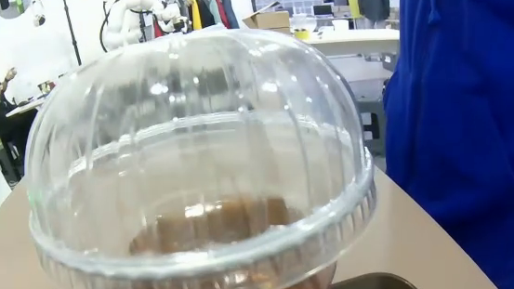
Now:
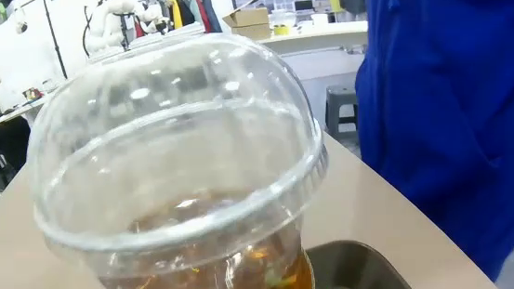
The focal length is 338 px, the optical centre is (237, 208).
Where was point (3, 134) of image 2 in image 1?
[16, 125]
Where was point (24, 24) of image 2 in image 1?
[42, 17]
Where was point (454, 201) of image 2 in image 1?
[481, 226]
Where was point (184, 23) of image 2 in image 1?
[203, 24]
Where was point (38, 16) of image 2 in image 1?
[56, 9]
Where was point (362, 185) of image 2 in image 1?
[394, 207]
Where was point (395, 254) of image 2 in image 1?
[429, 286]
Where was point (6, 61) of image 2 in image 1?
[23, 53]
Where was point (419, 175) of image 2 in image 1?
[448, 197]
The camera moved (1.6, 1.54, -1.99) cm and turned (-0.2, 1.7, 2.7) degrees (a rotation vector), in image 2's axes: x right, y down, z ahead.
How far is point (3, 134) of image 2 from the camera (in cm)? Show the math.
In image 1: (16, 125)
Lens distortion: too large to triangulate
Estimated depth ≈ 234.5 cm
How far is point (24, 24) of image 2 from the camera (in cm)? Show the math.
In image 1: (42, 17)
Lens distortion: too large to triangulate
Estimated depth ≈ 198.8 cm
